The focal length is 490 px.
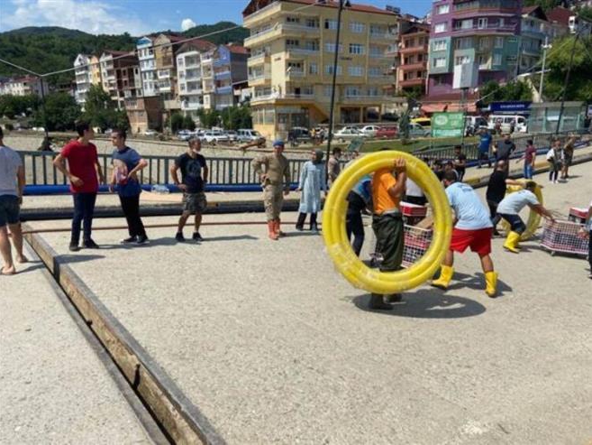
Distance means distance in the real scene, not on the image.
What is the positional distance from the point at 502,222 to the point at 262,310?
25.0 ft

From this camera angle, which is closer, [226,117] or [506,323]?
[506,323]

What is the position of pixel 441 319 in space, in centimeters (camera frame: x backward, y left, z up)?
(-540, -161, -107)

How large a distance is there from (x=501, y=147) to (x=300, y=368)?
1529 cm

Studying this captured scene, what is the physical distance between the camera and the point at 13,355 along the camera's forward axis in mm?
3970

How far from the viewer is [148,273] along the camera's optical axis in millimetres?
6193

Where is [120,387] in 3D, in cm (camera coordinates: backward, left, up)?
(-357, 129, -121)

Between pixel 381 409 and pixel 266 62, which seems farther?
pixel 266 62

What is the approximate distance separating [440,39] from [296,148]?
49.2 meters

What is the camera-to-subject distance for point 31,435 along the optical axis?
9.92 feet

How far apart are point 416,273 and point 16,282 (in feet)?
14.9

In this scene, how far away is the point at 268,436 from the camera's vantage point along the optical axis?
3082 millimetres

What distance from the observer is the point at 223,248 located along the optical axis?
7.74 m

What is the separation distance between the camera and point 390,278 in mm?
5282

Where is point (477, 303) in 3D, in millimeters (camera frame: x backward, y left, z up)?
(-6045, -2238, -1002)

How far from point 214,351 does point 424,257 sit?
2633mm

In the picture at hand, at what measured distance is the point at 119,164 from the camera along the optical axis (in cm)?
702

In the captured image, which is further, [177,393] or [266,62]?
[266,62]

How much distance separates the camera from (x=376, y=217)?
5352 mm

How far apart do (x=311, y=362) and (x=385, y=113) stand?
74955 mm

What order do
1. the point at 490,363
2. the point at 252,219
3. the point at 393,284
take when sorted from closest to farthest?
the point at 490,363 < the point at 393,284 < the point at 252,219

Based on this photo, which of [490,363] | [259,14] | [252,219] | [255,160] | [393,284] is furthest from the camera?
[259,14]

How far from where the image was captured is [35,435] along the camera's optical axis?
303 cm
